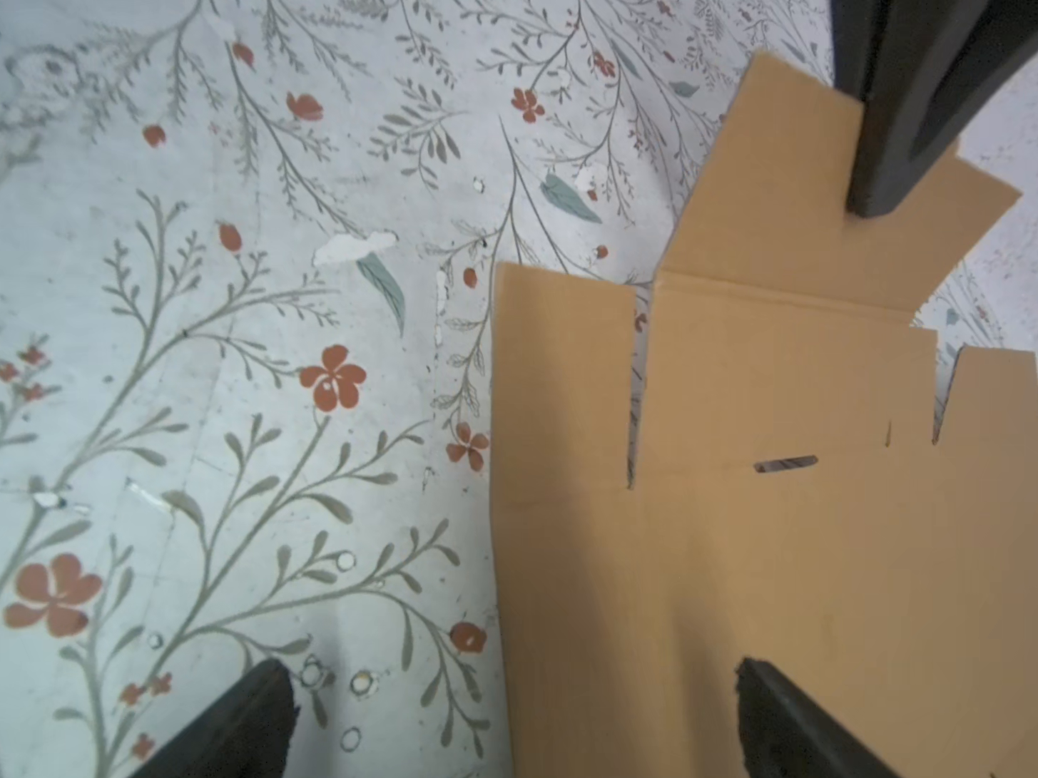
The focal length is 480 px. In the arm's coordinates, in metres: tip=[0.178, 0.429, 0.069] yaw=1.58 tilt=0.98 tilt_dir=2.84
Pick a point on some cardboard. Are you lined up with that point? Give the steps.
Cardboard: pixel (890, 568)
Where the gripper would land if lowered straight down: (446, 682)
Error right in the image ≈ 0.189 m
Error up in the image ≈ 0.041 m
Image right, in the arm's axes = (cos(yaw), sin(yaw)) = (cos(1.58), sin(1.58)) = (-0.009, 1.000)
Image up, in the arm's axes = (-sin(yaw), cos(yaw)) = (-1.000, -0.009)
Move = error right × image right + error up × image up = 0.189 × (-0.009, 1.000) + 0.041 × (-1.000, -0.009) = (-0.043, 0.189) m
Goal = tip + move = (0.178, 0.429) + (-0.043, 0.189) = (0.135, 0.618) m
Length of the move = √((-0.043)² + 0.189²) = 0.194 m
Lined up (within 0.02 m)? 0.194 ≥ 0.02, so no
